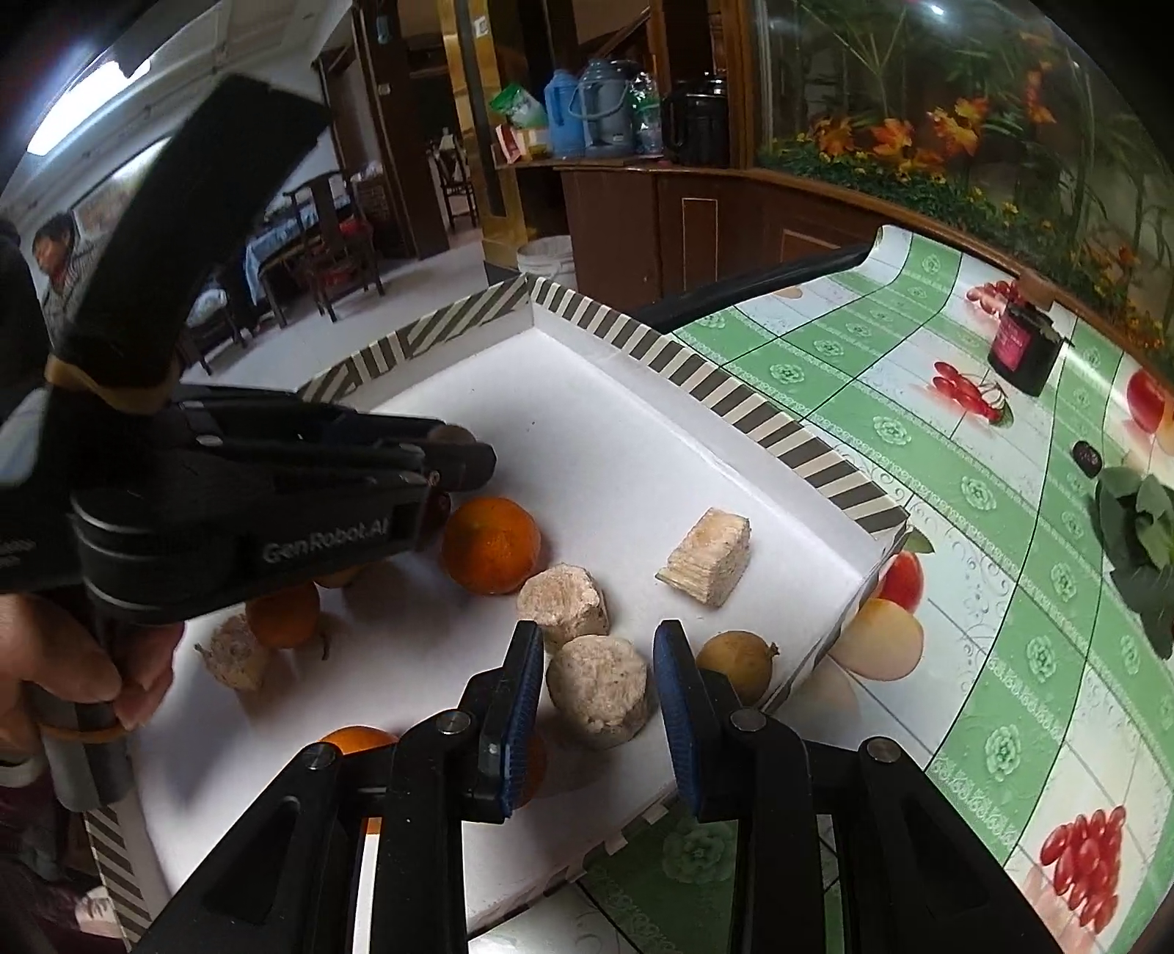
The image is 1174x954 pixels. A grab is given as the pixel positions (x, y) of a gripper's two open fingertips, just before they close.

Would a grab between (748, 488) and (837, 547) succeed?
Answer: No

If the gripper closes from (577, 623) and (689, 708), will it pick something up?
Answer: No

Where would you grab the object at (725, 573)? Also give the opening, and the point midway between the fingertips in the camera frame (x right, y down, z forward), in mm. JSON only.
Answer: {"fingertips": [[657, 544], [758, 611]], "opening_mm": 41, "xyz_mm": [38, 18, 145]}

